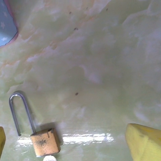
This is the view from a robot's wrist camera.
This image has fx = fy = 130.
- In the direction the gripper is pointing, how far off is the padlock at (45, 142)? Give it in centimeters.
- Still 3.4cm.
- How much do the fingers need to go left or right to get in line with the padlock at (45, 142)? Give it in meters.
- Around 0.021m to the left.
